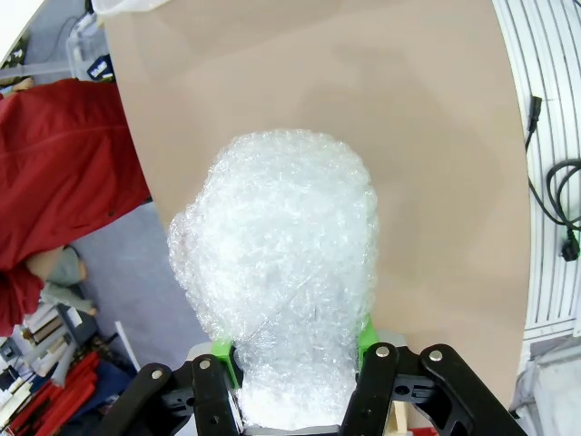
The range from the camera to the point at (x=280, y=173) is 0.115 m.
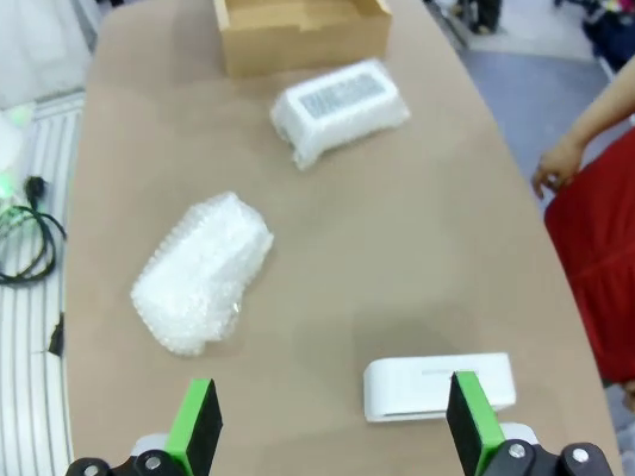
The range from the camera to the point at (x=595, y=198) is 0.559 m.
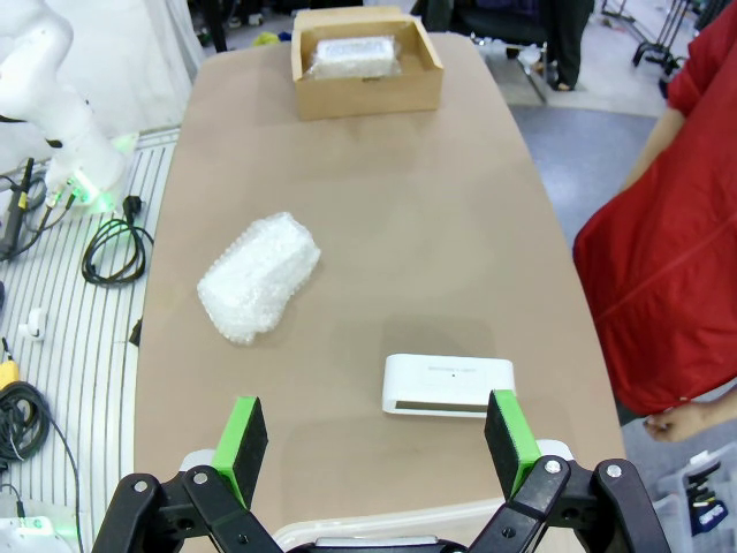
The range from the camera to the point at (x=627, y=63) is 2.484 m.
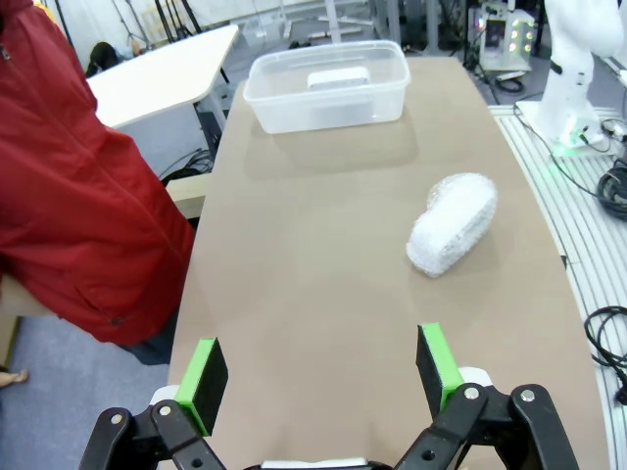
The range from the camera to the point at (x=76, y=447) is 1.207 m.
